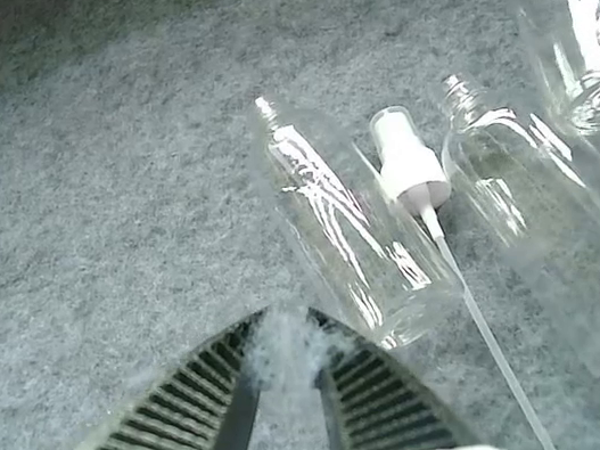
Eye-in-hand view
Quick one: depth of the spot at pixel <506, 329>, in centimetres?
17.8 centimetres
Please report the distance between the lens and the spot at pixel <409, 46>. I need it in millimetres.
245 millimetres
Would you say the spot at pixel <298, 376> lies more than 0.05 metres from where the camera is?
Yes
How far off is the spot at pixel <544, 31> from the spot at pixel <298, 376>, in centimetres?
19.5 centimetres
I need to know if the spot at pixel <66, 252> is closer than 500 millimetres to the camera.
Yes
